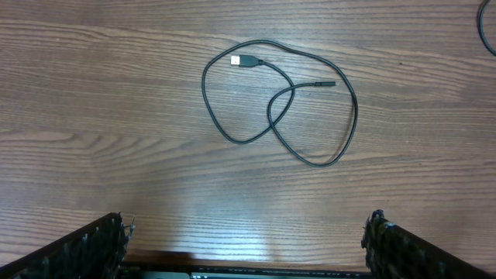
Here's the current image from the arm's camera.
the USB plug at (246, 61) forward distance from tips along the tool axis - 12.4 inches
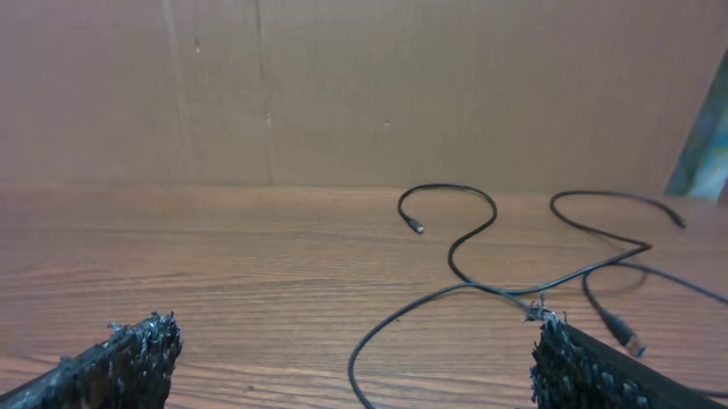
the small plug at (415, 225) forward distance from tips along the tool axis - 15.0 inches
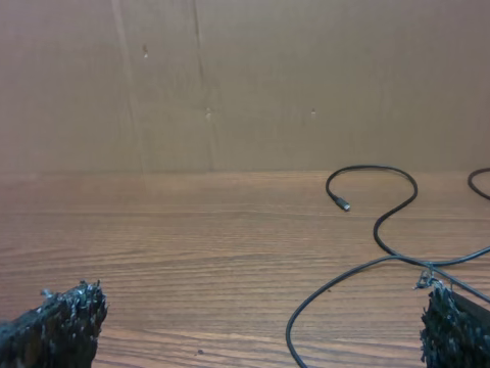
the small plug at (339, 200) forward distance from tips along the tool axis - 15.1 inches
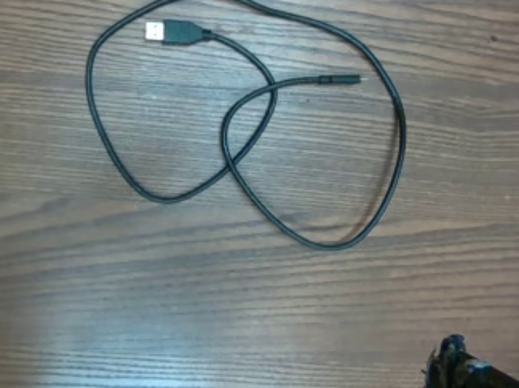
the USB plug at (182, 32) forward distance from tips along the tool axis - 12.4 inches
